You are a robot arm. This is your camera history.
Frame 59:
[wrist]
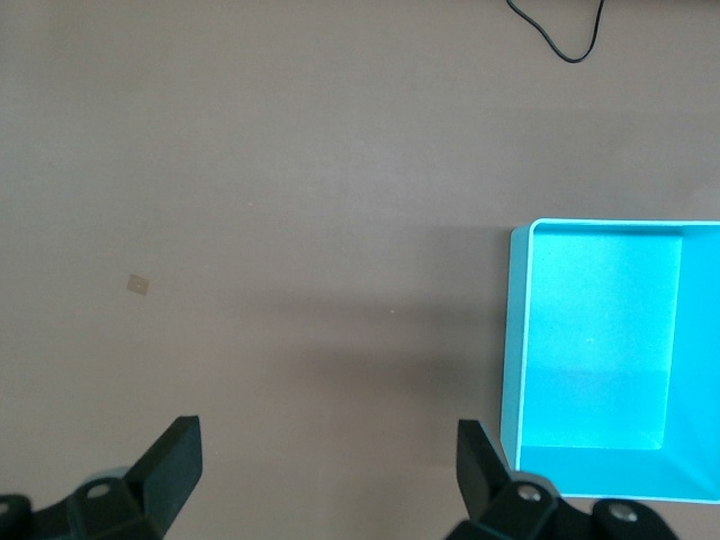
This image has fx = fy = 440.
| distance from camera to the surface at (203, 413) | 0.617 m |
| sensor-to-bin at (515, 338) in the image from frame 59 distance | 0.529 m |
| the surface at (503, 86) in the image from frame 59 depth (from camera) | 0.553 m |
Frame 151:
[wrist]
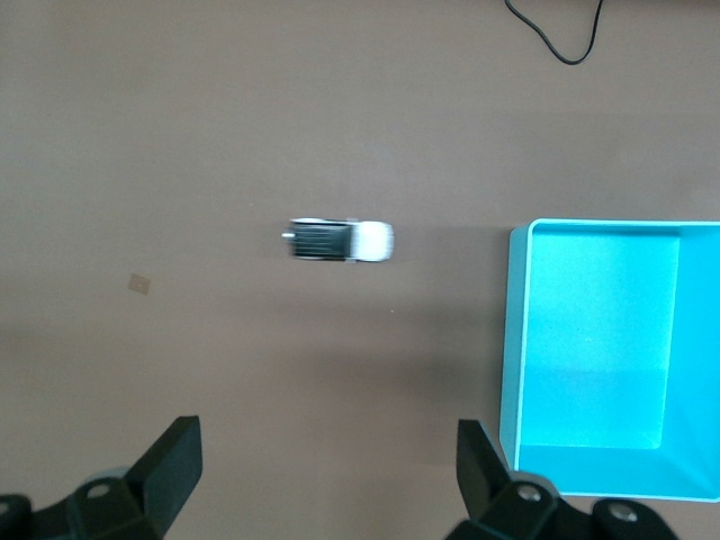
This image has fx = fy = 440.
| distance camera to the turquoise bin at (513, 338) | 0.539 m |
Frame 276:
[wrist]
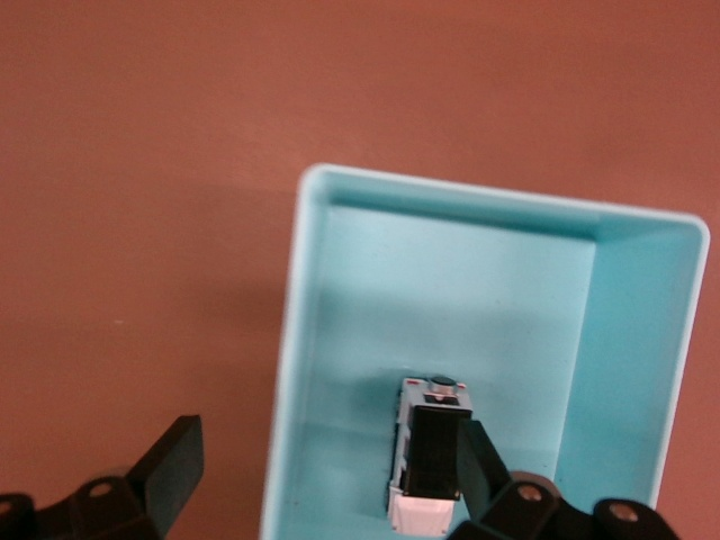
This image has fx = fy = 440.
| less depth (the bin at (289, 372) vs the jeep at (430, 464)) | The bin |
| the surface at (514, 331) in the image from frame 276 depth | 0.360 m |
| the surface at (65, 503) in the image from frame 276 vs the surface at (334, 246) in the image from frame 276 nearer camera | The surface at (65, 503) in the image from frame 276 |
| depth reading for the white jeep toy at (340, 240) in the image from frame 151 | 0.545 m |
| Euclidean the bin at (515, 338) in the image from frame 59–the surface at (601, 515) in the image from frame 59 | 0.454 m |
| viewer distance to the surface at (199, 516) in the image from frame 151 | 0.635 m |
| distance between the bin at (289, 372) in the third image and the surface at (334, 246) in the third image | 0.120 m |
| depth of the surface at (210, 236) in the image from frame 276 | 0.346 m |
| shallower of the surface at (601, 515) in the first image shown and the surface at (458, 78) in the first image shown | The surface at (601, 515) in the first image shown |
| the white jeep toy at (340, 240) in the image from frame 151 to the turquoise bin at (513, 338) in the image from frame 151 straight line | 0.247 m |
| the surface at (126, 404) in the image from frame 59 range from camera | 0.621 m |
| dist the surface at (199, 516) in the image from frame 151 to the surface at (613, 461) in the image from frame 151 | 0.585 m |
